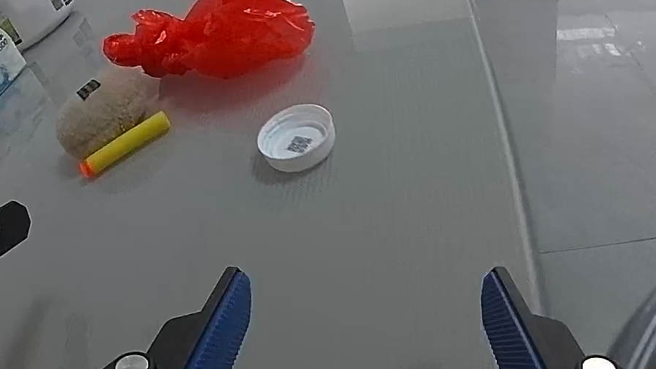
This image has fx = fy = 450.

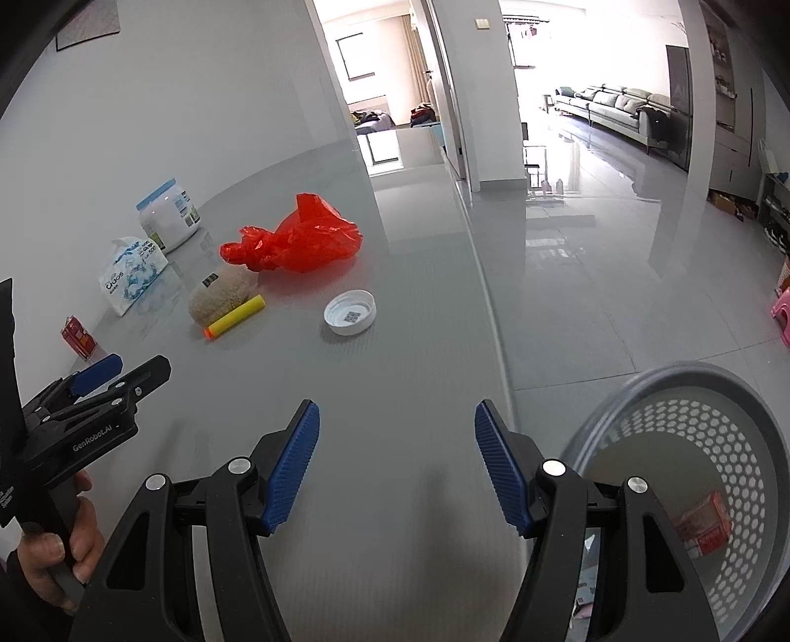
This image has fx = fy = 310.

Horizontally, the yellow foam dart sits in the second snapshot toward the left.
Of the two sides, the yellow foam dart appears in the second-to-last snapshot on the left.
